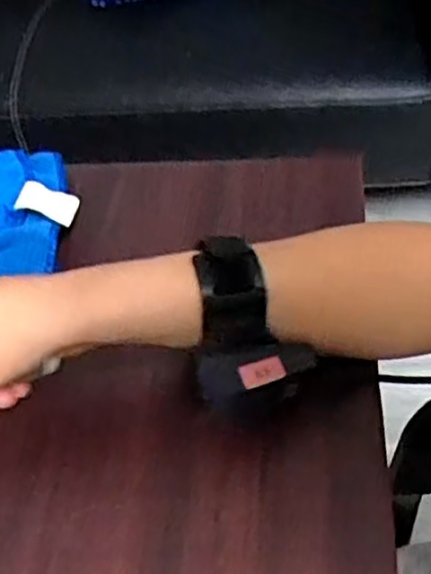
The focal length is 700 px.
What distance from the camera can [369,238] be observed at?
388mm

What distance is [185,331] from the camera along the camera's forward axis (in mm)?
375

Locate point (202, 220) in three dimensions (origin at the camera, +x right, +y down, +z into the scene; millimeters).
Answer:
(-9, -55, 602)

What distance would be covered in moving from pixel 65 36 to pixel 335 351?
120.1cm

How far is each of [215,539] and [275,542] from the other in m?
0.030

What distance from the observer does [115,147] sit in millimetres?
1504

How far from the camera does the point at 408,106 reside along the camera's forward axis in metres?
1.305

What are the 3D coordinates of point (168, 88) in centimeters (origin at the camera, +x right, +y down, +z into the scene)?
(-8.4, -37.3, 137.7)

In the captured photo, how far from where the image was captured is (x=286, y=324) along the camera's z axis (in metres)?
0.386

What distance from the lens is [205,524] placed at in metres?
0.351

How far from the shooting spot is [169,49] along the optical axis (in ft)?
5.035

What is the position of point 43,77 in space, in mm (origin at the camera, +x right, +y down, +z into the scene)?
(-319, -392, 1396)

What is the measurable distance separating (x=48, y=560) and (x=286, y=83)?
1.115 meters

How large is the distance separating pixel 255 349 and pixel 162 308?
2.09 inches

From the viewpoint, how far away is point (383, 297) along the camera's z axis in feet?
1.258

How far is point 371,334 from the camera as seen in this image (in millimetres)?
394
